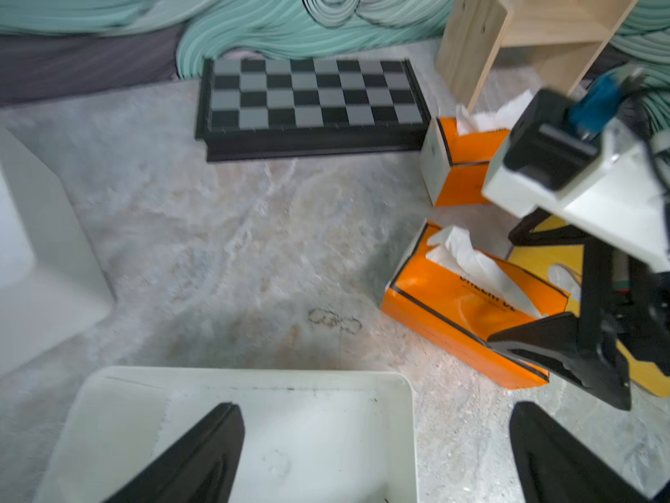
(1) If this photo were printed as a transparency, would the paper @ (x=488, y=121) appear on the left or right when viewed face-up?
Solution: right
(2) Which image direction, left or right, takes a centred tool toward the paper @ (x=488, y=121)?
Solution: right
